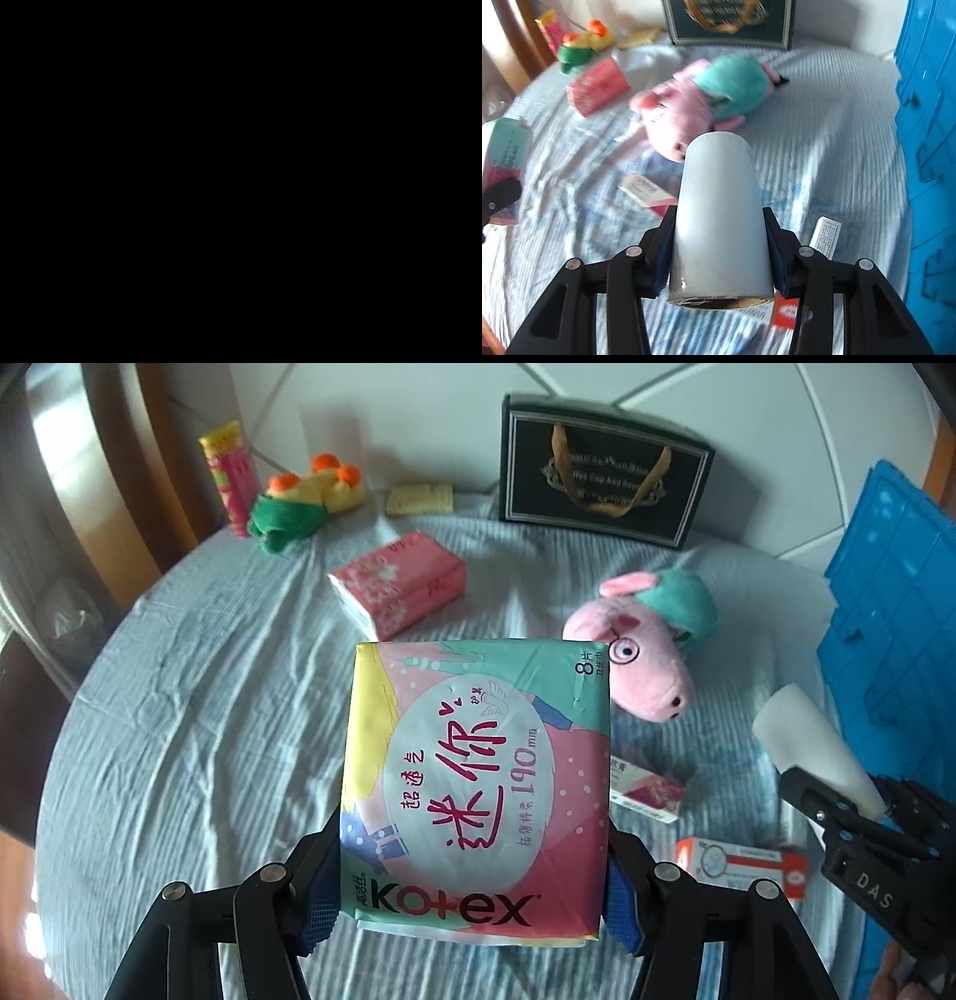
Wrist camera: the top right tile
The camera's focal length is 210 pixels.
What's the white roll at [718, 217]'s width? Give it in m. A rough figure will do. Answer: That'd be about 0.04 meters.
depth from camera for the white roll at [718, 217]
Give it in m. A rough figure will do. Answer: 0.09 meters, roughly.
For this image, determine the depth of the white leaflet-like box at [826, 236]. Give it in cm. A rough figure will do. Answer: Looks like 18 centimeters.
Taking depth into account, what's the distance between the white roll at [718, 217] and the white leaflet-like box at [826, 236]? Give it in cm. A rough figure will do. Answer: About 16 centimeters apart.
